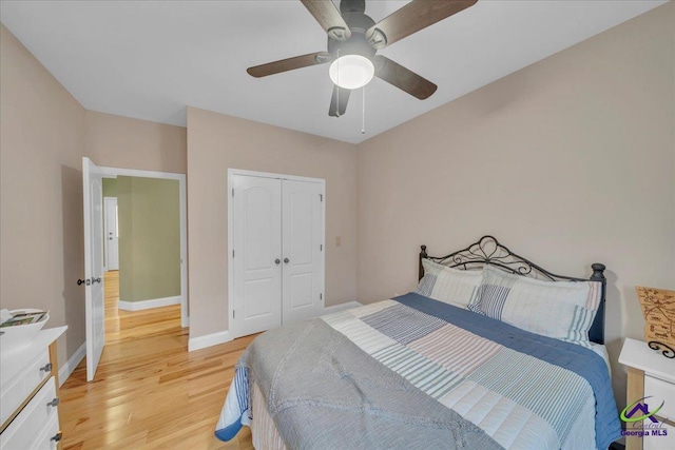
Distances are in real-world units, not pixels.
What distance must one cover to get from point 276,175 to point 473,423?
122 inches

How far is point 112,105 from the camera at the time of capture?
8.96 ft

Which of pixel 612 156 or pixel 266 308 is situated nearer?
pixel 612 156

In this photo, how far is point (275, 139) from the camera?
3340 mm

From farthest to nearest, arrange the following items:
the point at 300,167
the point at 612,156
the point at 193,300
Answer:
the point at 300,167 > the point at 193,300 > the point at 612,156

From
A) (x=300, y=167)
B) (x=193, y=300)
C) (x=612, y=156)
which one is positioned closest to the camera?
(x=612, y=156)

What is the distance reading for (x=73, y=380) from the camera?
7.47 ft

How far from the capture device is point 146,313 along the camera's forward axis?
394 centimetres

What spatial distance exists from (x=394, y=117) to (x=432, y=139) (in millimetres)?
556

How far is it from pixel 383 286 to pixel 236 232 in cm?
215

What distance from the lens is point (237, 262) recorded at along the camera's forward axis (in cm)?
311

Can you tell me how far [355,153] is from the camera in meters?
4.09

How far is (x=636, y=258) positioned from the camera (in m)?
1.60

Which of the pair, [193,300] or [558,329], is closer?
[558,329]

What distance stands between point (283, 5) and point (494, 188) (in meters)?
2.20

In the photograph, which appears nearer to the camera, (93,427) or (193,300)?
(93,427)

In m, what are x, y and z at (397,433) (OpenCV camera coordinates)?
(0.22, 0.78, 0.92)

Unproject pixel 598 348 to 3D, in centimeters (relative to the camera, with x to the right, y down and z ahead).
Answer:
(164, 78, 156)

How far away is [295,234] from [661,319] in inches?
129

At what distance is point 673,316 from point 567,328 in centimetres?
46

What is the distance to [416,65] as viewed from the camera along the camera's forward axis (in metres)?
2.05

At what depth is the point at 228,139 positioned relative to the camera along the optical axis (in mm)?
3008

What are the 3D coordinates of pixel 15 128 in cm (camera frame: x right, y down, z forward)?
(-224, -67, 172)
